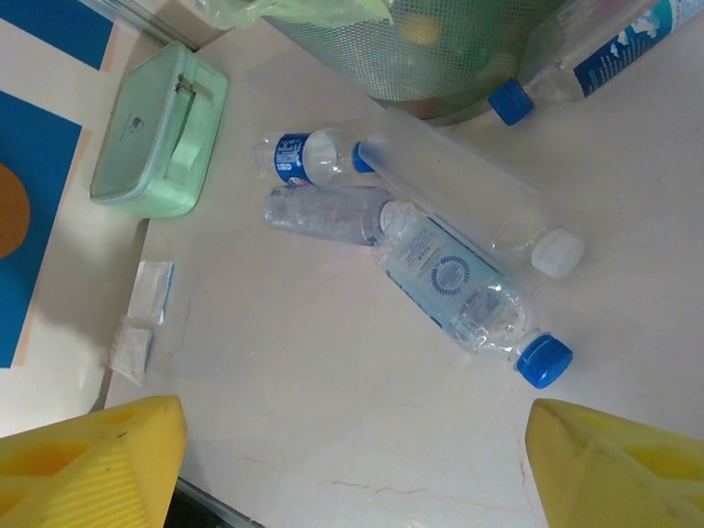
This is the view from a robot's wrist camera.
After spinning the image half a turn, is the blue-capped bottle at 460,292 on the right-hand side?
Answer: no
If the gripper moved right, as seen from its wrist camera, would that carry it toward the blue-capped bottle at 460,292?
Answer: yes
